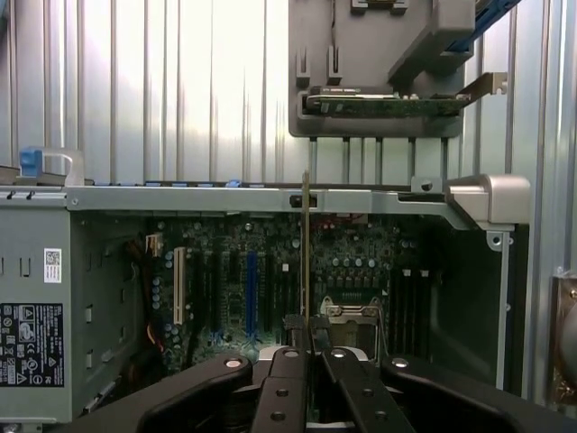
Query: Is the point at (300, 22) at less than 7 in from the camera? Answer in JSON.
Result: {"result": false}
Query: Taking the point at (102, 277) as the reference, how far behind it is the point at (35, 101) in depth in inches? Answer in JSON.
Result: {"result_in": 4.3}
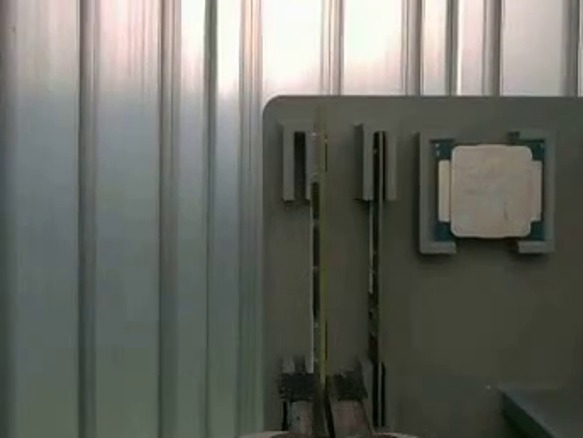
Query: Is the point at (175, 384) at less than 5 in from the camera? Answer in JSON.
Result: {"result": false}
